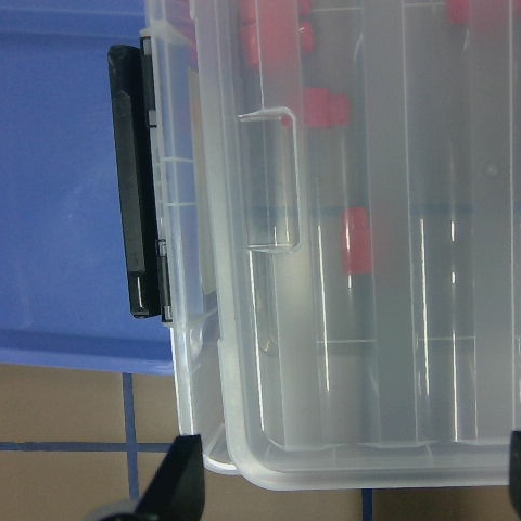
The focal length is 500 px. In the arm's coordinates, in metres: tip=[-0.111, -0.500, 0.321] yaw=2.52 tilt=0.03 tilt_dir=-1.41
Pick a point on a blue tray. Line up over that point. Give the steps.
Blue tray: at (45, 287)
Spot straight below the gripper: (337, 291)
Error right in the image ≈ -0.285 m
Error up in the image ≈ 0.010 m
Image right, in the arm's axes = (cos(yaw), sin(yaw)) = (cos(2.52), sin(2.52)) = (-0.813, 0.582)
Image up, in the arm's axes = (-sin(yaw), cos(yaw)) = (-0.582, -0.813)
Move = error right × image right + error up × image up = -0.285 × (-0.813, 0.582) + 0.010 × (-0.582, -0.813) = (0.226, -0.174) m
Goal = tip + move = (-0.111, -0.500) + (0.226, -0.174) = (0.115, -0.674) m
Distance to move = √(0.226² + (-0.174)²) = 0.285 m
Already lined up (within 0.02 m)? 0.285 ≥ 0.02, so no
